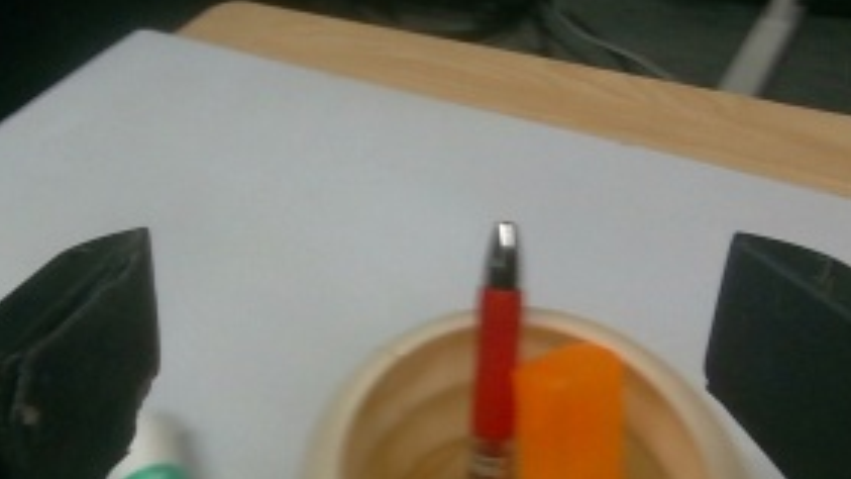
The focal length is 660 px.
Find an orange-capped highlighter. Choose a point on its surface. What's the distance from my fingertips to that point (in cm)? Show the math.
Where the fingertips would meet: pixel (417, 268), depth ≈ 11.2 cm
Orange-capped highlighter: pixel (567, 380), depth ≈ 14.8 cm
Ahead = object depth - fingertip depth = 14.8 - 11.2 = 3.6 cm
Right of the fingertips ≈ 3.7 cm
Down from the fingertips ≈ 2.7 cm
Straight-line distance = sqrt(ahead^2 + right^2 + down^2) = sqrt(3.6^2 + 3.7^2 + 2.7^2) = 5.8 cm
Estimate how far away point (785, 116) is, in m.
0.386
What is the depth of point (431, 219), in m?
0.340
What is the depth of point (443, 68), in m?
0.474
